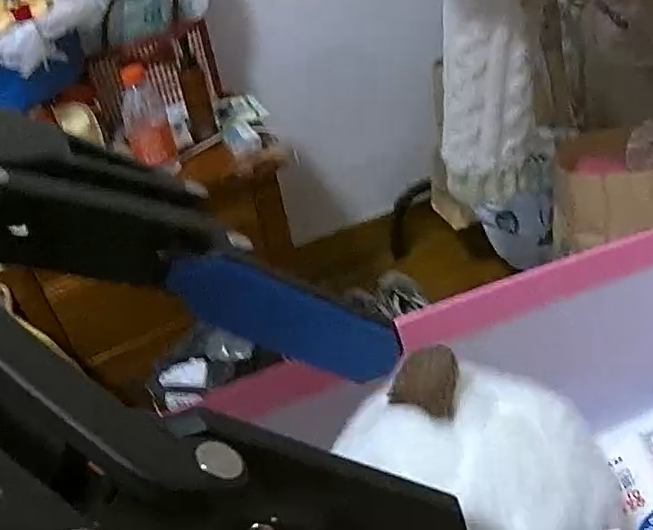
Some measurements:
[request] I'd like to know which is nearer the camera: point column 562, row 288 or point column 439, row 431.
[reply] point column 439, row 431
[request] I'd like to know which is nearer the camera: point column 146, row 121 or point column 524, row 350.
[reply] point column 524, row 350
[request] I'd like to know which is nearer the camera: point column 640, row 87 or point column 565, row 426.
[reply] point column 565, row 426
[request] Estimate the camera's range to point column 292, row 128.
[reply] approximately 136.8 cm
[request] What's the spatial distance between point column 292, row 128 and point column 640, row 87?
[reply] approximately 69.1 cm
